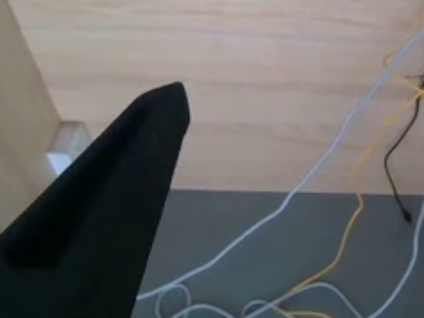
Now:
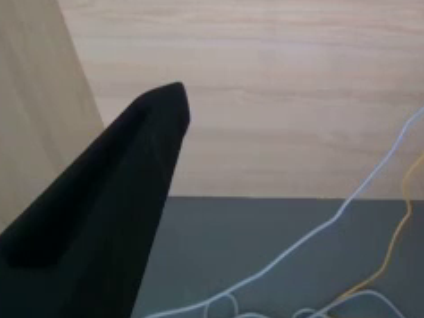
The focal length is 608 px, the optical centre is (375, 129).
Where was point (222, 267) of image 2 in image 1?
[177, 258]
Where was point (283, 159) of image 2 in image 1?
[239, 152]
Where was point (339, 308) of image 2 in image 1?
[290, 299]
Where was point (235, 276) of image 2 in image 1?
[189, 267]
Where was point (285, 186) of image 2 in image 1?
[243, 179]
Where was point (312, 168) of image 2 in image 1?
[268, 161]
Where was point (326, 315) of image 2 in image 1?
[277, 306]
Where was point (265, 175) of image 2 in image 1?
[223, 168]
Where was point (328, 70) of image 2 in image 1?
[276, 62]
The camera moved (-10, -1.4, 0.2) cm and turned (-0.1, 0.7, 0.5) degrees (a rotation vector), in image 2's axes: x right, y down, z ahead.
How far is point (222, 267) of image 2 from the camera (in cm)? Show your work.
Same point in image 1: (177, 258)
Lens distortion: small
Corrected for the turn = (177, 258) rotated by (0.1, -0.7, -0.5) degrees = (170, 259)
Disparity in x = 170 − 222 = -52 px
Pixels from centre = 170 − 375 = -205 px
Depth = (focal length × move right − pixels from centre × move ahead) ÷ disparity = (608 × (-10) − (-205) × 0.2) ÷ (-52) = (-6080 − (-41)) ÷ (-52) = -6039 ÷ (-52) = 116.1 cm
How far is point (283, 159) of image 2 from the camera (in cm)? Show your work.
Same point in image 1: (239, 152)
Lens distortion: small
Corrected for the turn = (239, 152) rotated by (0.1, -0.7, -0.5) degrees = (231, 152)
Disparity in x = 231 − 283 = -52 px
Pixels from centre = 231 − 375 = -144 px
Depth = (focal length × move right − pixels from centre × move ahead) ÷ disparity = (608 × (-10) − (-144) × 0.2) ÷ (-52) = (-6080 − (-28.8)) ÷ (-52) = -6051.2 ÷ (-52) = 116.4 cm
